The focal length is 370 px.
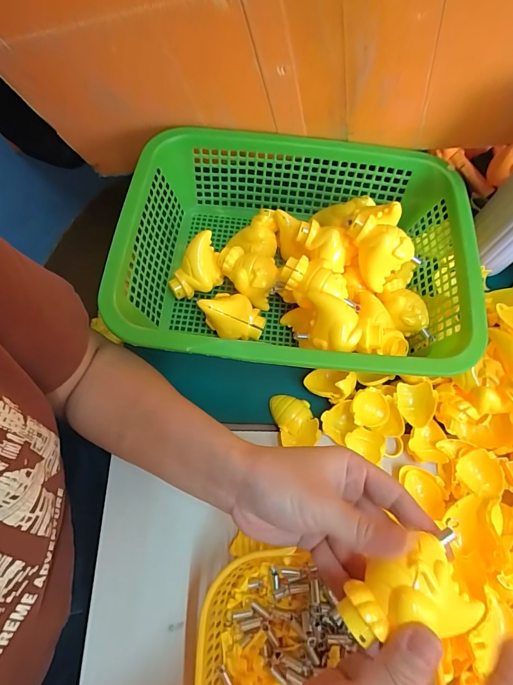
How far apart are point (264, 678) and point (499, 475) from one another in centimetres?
26.5

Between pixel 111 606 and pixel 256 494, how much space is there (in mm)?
216

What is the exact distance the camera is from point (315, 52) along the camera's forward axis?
1.290ft

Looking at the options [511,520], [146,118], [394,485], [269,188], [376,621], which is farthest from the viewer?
[269,188]

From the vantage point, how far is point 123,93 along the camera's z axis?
374mm

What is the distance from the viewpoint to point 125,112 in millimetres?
397

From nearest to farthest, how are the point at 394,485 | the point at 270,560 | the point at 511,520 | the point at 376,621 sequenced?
the point at 376,621
the point at 394,485
the point at 270,560
the point at 511,520

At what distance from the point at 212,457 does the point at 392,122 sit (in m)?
0.38

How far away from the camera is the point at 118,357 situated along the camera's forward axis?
0.34m

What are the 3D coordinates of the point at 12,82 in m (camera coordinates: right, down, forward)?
(-0.256, -0.272, 0.386)

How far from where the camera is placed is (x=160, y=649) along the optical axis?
12.31 inches

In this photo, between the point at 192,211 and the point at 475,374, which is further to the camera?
the point at 192,211

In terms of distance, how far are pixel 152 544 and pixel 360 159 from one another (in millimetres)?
457

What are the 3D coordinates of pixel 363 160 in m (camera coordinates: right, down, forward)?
(0.120, -0.205, 0.414)

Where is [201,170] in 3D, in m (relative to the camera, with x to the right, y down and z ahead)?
(-0.065, -0.205, 0.439)

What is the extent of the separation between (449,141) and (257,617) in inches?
19.37

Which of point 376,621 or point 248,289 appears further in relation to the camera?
point 248,289

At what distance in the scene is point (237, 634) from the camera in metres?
0.29

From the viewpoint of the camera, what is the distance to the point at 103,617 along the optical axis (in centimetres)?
32.4

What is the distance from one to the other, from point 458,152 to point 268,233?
28.7 cm

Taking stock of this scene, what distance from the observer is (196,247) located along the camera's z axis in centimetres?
39.7

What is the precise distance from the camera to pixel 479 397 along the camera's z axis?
0.34 metres

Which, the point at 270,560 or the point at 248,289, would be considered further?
the point at 248,289
